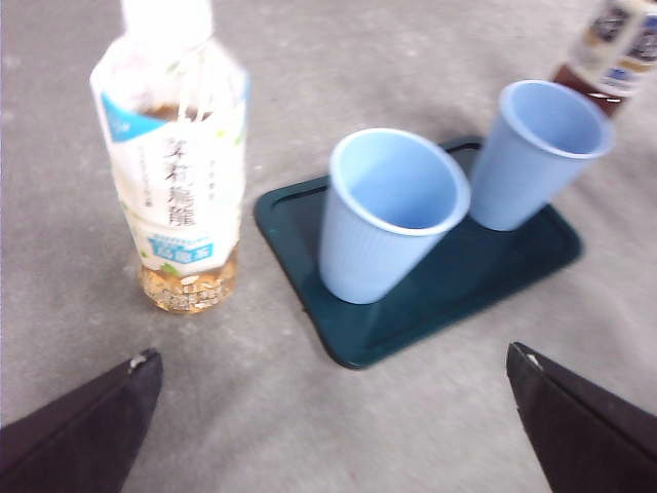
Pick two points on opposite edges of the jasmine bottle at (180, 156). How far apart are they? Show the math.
Actual size ≈ 6.0 cm
Opposite edges: (109, 156), (244, 156)
Apparent size = 244 - 109 = 135 px
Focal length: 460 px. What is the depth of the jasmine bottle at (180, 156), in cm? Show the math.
Depth = focal length * actual size / apparent size = 460 * 6.0 / 135 = 20.4 cm
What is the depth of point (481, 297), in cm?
37.6
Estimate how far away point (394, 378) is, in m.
0.326
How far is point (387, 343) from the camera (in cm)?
33.2
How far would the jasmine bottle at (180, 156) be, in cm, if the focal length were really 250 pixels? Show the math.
Depth = focal length * actual size / apparent size = 250 * 6.0 / 135 = 11.1 cm
